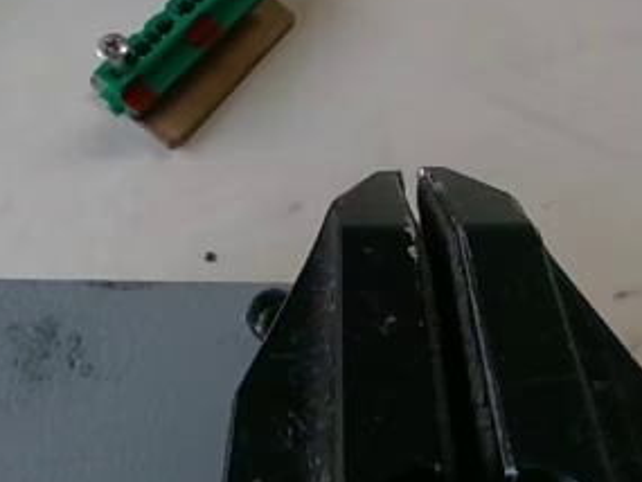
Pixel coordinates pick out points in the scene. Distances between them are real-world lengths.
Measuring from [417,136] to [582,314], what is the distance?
0.126 meters

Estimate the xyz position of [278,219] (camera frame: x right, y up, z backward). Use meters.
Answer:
(-0.009, 0.005, -0.190)

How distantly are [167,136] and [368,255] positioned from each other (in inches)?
5.18

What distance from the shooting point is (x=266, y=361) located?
2.74 inches

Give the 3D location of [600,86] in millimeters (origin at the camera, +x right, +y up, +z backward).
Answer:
(62, 34, -194)

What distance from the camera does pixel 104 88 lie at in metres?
0.192

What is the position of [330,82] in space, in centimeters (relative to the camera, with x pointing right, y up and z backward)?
(0.2, 3.7, -20.3)

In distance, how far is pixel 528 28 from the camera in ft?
0.665

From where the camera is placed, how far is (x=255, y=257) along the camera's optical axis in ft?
0.615

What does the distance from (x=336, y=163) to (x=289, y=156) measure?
0.035 ft

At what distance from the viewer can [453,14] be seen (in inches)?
8.13

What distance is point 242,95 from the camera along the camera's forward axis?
0.204m

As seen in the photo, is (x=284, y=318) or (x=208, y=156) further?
(x=208, y=156)

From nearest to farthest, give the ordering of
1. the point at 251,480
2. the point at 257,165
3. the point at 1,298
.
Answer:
the point at 251,480 < the point at 1,298 < the point at 257,165

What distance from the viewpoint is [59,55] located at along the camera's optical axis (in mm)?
215

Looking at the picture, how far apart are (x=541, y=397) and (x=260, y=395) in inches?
0.80

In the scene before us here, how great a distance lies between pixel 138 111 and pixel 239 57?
28mm

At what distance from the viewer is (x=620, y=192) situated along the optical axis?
0.183 metres

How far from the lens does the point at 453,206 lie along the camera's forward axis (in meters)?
0.082

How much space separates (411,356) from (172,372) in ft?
0.194

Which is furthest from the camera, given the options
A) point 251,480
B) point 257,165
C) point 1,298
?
point 257,165

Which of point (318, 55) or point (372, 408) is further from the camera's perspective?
point (318, 55)

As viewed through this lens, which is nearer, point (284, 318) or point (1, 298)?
point (284, 318)
